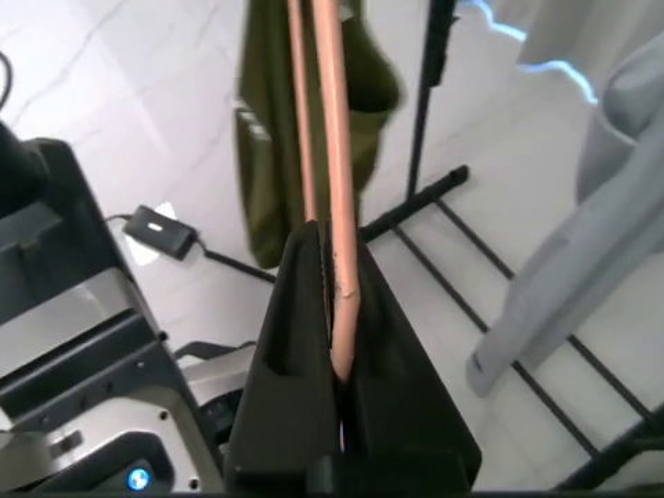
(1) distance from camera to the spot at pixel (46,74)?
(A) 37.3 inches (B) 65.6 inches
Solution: B
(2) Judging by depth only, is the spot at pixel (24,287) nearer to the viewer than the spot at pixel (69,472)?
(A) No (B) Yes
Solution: A
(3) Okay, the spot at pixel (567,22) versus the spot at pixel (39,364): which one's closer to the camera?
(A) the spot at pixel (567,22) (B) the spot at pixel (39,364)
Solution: B
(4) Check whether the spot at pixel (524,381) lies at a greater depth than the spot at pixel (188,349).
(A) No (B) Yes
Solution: B
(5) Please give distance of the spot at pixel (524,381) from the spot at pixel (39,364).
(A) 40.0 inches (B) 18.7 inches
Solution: A
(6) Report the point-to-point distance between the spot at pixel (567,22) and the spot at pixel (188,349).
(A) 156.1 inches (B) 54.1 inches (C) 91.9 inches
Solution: B
